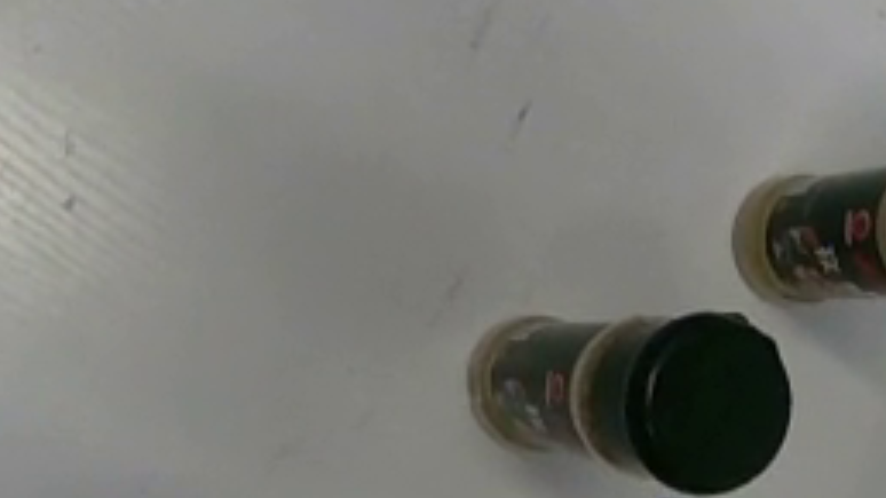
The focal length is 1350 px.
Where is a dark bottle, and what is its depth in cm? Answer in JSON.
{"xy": [681, 403], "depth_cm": 29.1}
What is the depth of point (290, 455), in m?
0.375
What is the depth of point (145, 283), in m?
0.364
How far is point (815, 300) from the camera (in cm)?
40.0
